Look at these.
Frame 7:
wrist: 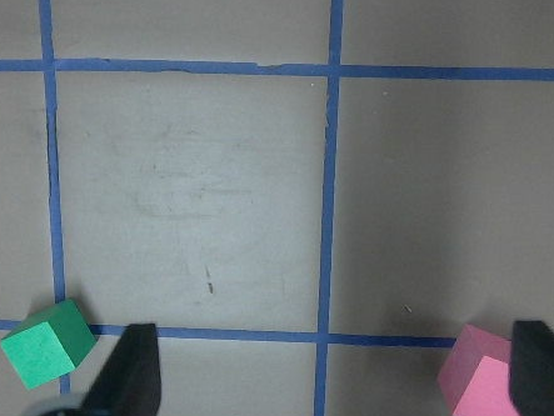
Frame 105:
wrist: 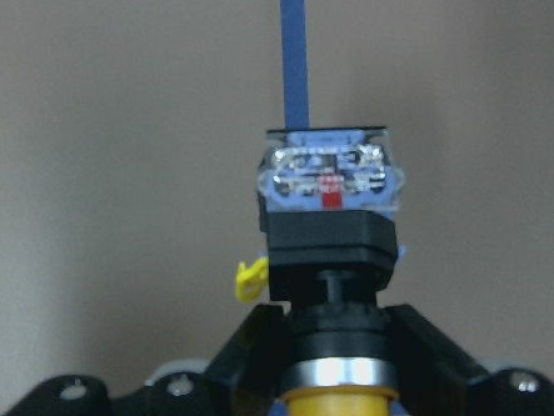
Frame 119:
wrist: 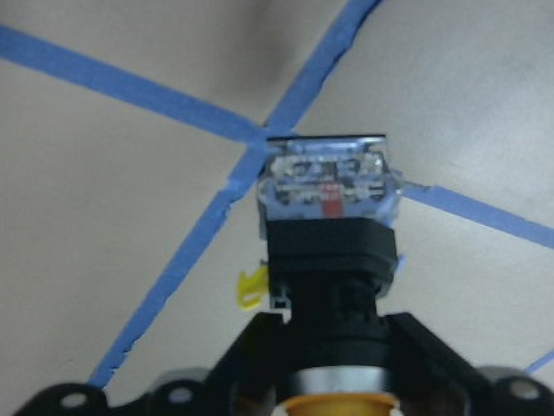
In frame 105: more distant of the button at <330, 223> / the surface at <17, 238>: the surface at <17, 238>
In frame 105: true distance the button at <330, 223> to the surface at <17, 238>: 0.155 m
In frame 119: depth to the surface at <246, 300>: 0.160 m
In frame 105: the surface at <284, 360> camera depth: 0.136 m
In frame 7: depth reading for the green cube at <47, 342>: 0.498 m
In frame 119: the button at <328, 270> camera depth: 0.137 m
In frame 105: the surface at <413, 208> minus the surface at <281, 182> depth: 0.091 m
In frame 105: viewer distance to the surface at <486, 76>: 0.239 m
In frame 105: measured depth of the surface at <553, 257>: 0.243 m
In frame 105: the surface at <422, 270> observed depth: 0.243 m
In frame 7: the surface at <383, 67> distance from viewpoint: 0.478 m
